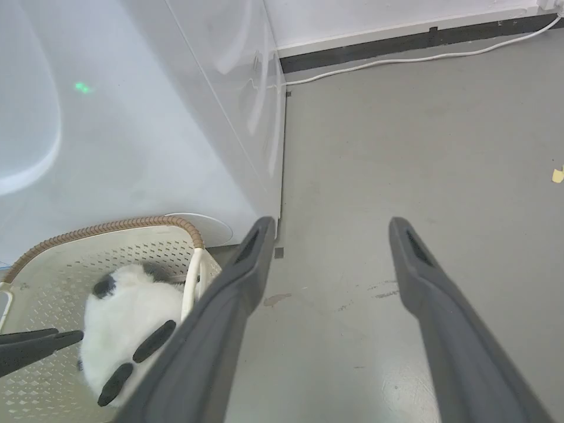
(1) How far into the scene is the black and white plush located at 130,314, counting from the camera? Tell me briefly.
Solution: About 13.5 in.
